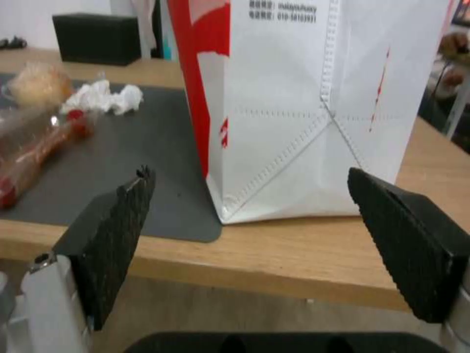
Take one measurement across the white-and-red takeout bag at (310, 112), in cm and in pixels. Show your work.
Physical span: about 24.0 cm
Opposite edges: (190, 112), (417, 112)
Span in the image = 417 - 190 = 227 px
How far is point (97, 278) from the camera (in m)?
0.079
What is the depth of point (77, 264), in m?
0.074
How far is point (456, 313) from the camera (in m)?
0.072
